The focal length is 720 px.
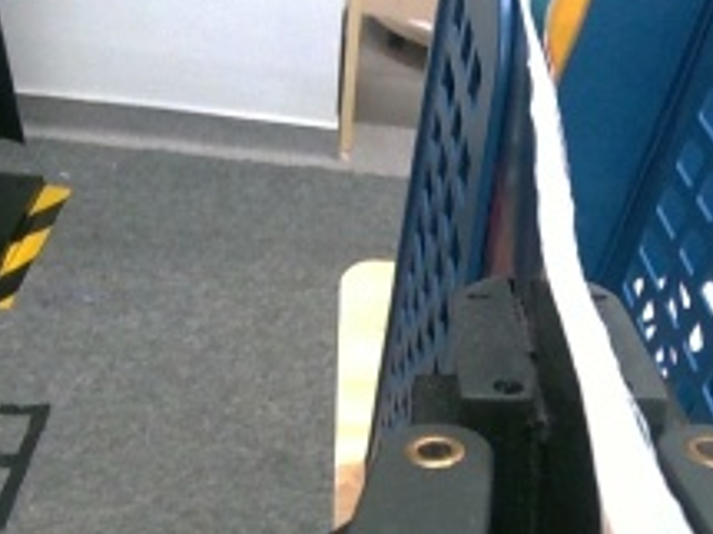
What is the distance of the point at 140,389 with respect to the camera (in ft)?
3.740

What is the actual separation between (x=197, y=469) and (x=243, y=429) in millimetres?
89

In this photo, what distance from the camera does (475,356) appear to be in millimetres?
89

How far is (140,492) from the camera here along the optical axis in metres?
1.012

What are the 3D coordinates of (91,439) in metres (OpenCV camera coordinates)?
(-0.370, 0.246, 1.071)

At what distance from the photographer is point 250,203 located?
149.7cm

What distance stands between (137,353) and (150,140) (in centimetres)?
60.1

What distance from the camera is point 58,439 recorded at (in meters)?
1.069

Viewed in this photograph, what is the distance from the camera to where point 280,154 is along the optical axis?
1.632m

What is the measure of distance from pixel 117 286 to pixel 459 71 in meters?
1.194

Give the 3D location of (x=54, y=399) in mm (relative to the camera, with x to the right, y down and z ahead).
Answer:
(-437, 196, 1119)

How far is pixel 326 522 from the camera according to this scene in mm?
988

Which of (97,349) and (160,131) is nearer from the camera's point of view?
(97,349)

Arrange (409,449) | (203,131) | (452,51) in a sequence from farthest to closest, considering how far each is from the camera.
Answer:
(203,131) > (452,51) > (409,449)

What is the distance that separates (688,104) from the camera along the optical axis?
8.75 inches

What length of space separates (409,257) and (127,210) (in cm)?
127.9

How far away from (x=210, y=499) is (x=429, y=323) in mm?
874

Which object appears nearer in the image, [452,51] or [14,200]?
[452,51]

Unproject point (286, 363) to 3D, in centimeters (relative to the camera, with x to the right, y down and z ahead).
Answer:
(-10.9, 15.8, 119.7)

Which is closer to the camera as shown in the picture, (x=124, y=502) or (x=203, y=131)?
(x=124, y=502)

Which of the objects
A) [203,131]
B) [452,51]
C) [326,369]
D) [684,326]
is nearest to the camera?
[452,51]

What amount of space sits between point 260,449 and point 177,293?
35.4 centimetres

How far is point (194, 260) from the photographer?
4.456 feet
